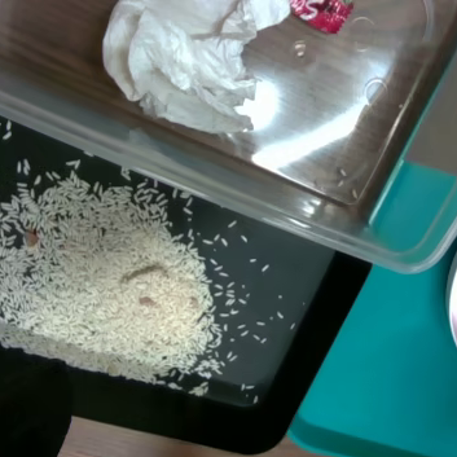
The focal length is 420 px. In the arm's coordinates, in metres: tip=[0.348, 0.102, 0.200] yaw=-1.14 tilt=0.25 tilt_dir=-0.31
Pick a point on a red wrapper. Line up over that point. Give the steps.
Red wrapper: at (324, 23)
Going straight down, the gripper lands at: (224, 204)
Gap right in the picture ~ 0.062 m
Gap up in the picture ~ 0.114 m
Picture right, in the arm's axes = (cos(yaw), sin(yaw)) = (cos(-1.14), sin(-1.14)) = (0.418, -0.909)
Picture up, in the arm's axes = (-sin(yaw), cos(yaw)) = (0.909, 0.418)
Move = gap right * picture right + gap up * picture up = 0.062 * (0.418, -0.909) + 0.114 * (0.909, 0.418) = (0.130, -0.009) m
New position = tip + move = (0.348, 0.102) + (0.130, -0.009) = (0.478, 0.093) m
Distance to move = sqrt(0.130**2 + (-0.009)**2) = 0.130 m
Already lined up (within 0.02 m)? 0.130 >= 0.02, so no
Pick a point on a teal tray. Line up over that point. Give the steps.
Teal tray: at (387, 403)
Going straight down, the gripper lands at: (224, 204)
Gap right in the picture ~ 0.138 m
Gap up in the picture ~ -0.180 m
Picture right, in the arm's axes = (cos(yaw), sin(yaw)) = (cos(-1.14), sin(-1.14)) = (0.418, -0.909)
Picture up, in the arm's axes = (-sin(yaw), cos(yaw)) = (0.909, 0.418)
Move = gap right * picture right + gap up * picture up = 0.138 * (0.418, -0.909) + (-0.180) * (0.909, 0.418) = (-0.106, -0.201) m
New position = tip + move = (0.348, 0.102) + (-0.106, -0.201) = (0.242, -0.099) m
Distance to move = sqrt((-0.106)**2 + (-0.201)**2) = 0.227 m
Already lined up (within 0.02 m)? 0.227 >= 0.02, so no
